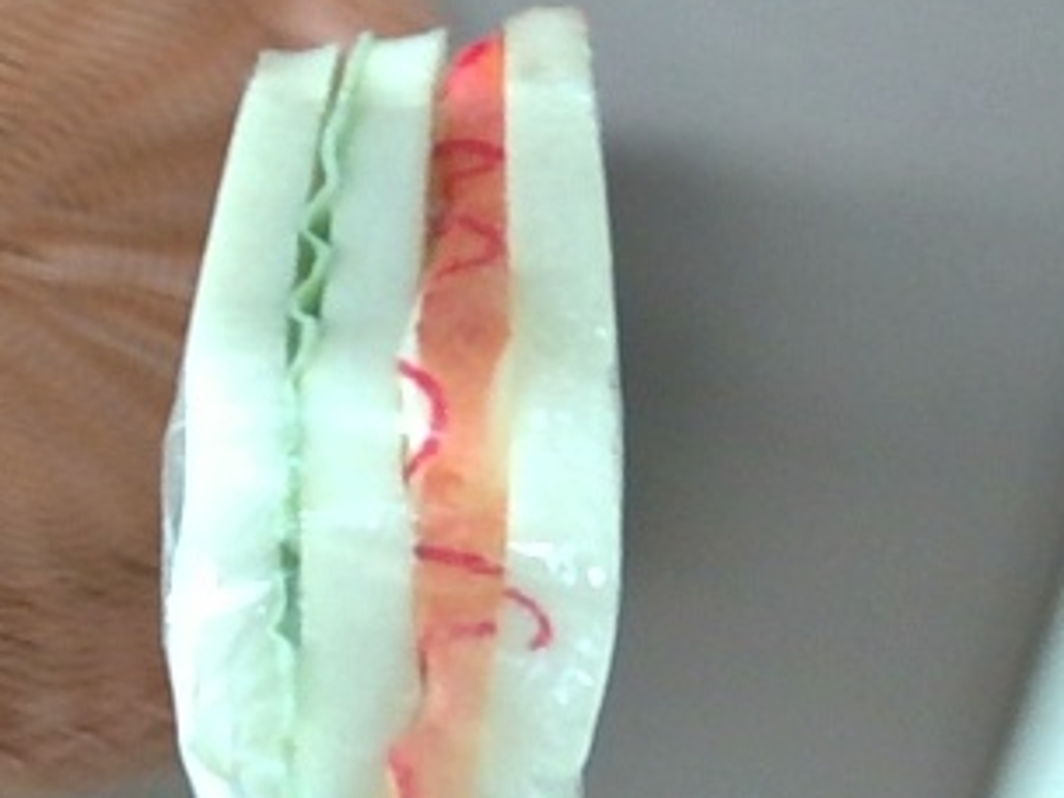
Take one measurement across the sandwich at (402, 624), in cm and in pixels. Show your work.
Physical size ≈ 4.3 cm
Edge pixels: (166, 624), (614, 624)
Size in pixels = 614 - 166 = 448 px
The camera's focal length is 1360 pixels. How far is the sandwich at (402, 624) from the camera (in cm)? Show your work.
Distance from the camera = focal length · physical size / size in pixels = 1360 · 4.3 / 448 = 13.1 cm
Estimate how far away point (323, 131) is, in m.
0.152
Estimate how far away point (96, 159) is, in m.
0.353
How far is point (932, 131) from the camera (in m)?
0.349
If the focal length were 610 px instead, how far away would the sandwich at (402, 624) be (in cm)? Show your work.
Distance from the camera = focal length · physical size / size in pixels = 610 · 4.3 / 448 = 5.9 cm
